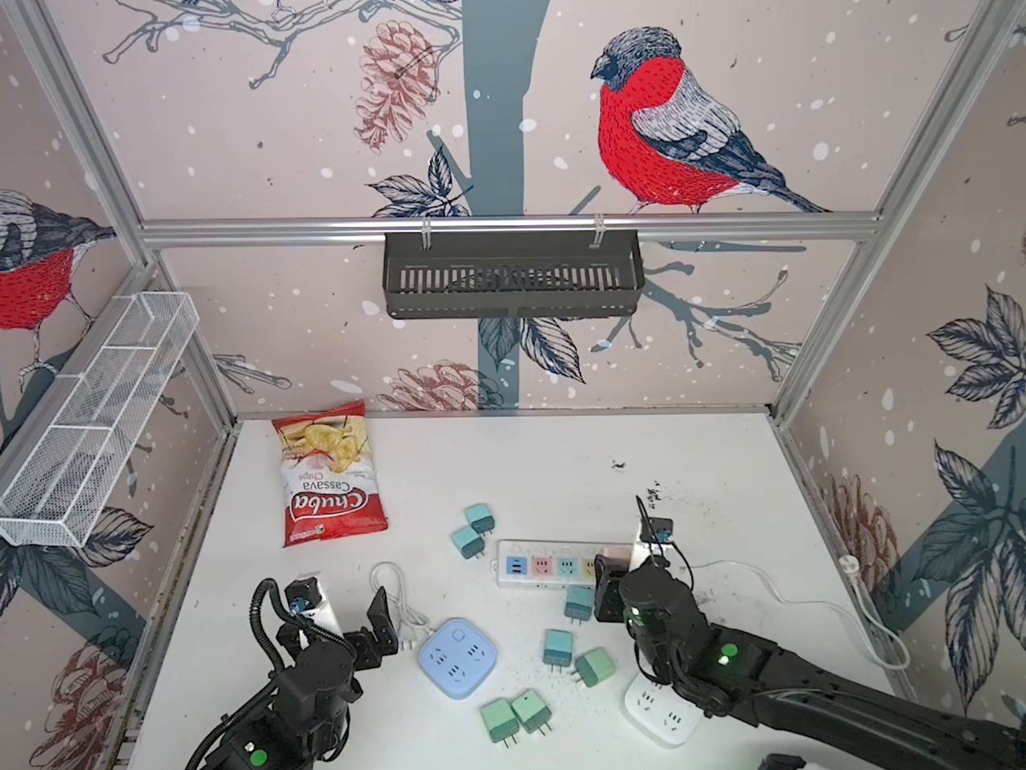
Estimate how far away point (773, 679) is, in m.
0.55
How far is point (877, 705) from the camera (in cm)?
49.9
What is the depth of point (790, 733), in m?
0.55
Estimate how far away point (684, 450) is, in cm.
117.2
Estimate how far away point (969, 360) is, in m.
0.77
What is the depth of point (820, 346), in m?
1.12
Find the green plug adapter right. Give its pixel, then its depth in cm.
(533, 715), 82.0 cm
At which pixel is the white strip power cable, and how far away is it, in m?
(693, 517), 1.068 m
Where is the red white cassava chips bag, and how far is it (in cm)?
(331, 489), 106.1 cm
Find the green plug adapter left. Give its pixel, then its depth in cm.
(498, 715), 83.5 cm
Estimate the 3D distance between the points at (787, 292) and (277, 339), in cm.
96.0
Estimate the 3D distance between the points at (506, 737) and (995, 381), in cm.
77.7
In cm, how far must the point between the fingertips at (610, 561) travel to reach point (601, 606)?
11.0
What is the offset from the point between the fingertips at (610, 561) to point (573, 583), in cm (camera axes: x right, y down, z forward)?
-3.1, 5.9, 13.1
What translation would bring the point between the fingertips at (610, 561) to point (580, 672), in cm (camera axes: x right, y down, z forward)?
-3.3, 17.6, 5.3
